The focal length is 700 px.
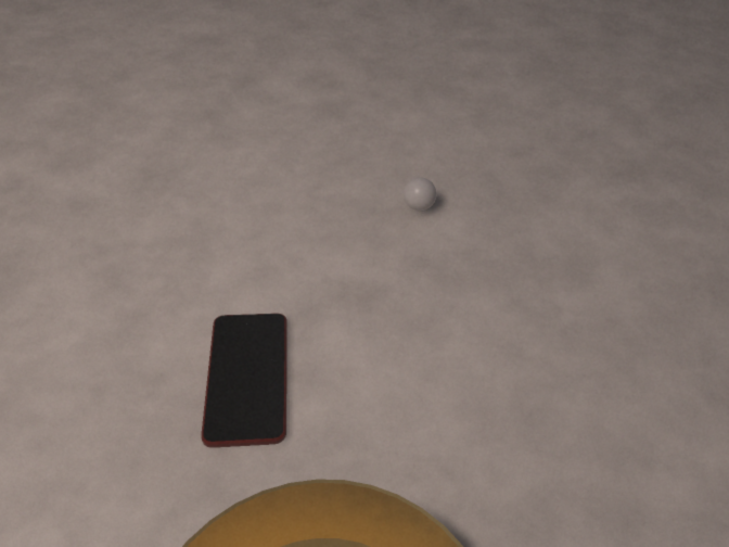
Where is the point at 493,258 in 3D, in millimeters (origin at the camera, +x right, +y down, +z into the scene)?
(145, -17, 788)

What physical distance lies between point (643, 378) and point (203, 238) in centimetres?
49.1

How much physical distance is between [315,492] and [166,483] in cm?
13.2

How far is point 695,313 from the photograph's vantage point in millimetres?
736

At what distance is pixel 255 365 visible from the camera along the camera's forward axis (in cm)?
65.9

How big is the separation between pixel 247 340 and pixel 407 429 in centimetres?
17.8

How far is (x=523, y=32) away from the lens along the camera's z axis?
1.213 metres

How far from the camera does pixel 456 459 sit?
60.1cm

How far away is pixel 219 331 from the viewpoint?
0.688 meters

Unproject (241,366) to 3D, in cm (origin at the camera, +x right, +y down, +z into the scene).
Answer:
(-11.4, 8.6, 65.8)

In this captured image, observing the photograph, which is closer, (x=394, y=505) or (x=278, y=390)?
(x=394, y=505)

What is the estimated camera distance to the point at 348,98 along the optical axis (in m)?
1.030

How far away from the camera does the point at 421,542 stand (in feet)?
1.706

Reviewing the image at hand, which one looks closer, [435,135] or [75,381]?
[75,381]

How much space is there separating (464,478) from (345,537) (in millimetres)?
114

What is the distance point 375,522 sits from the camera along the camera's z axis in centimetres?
53.5
